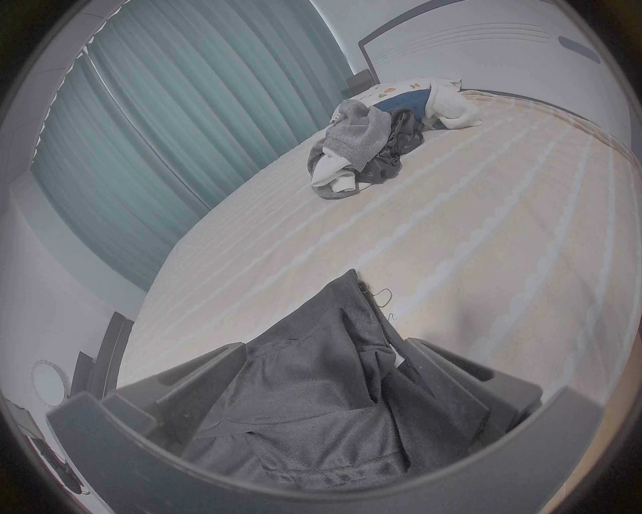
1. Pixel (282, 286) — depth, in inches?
9.9 inches
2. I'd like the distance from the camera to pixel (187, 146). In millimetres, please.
1032 millimetres
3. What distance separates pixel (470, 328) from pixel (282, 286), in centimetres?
23.1 centimetres
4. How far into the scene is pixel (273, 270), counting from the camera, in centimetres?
28.5 centimetres
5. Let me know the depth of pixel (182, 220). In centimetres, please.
138.2 centimetres
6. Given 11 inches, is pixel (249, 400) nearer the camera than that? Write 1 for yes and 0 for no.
1
